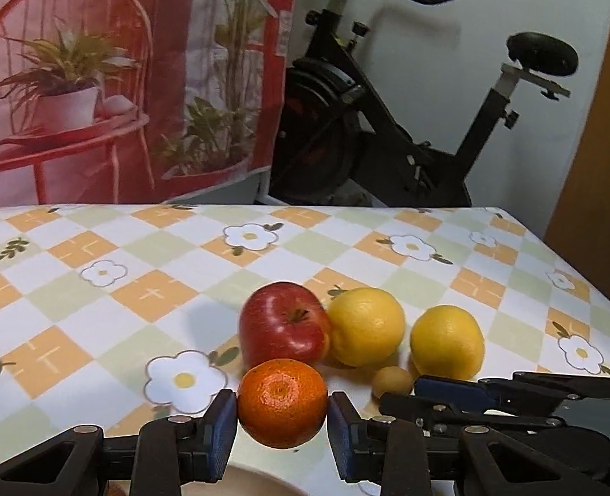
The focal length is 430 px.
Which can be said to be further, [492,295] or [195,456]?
[492,295]

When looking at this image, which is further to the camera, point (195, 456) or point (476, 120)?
point (476, 120)

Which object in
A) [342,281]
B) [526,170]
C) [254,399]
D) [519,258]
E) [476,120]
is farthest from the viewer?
[526,170]

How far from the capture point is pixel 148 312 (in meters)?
0.32

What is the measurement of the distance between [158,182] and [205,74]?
0.30m

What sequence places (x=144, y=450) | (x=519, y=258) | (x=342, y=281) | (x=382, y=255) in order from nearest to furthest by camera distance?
(x=144, y=450) → (x=342, y=281) → (x=382, y=255) → (x=519, y=258)

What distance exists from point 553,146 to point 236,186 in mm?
1023

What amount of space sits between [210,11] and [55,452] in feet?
3.53

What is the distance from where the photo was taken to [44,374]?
24.3 cm

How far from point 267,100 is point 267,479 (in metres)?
1.20

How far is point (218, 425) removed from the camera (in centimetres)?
11.0

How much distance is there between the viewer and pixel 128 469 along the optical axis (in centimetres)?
8.3

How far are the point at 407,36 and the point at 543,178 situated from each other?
65.7 centimetres

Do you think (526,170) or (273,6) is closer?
(273,6)

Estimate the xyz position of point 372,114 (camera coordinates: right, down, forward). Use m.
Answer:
(0.205, -0.407, 1.256)

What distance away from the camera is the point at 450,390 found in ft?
0.79

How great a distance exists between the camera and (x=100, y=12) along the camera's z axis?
696 millimetres

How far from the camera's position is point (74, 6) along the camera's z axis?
0.64 metres

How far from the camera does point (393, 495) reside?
0.07 metres

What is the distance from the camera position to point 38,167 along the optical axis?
73.2cm

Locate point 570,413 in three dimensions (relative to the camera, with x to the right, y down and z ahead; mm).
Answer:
(134, 77, 172)

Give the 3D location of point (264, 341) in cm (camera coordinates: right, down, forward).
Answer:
(-2.3, 5.4, 24.4)

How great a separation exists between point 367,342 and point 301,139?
119.8cm
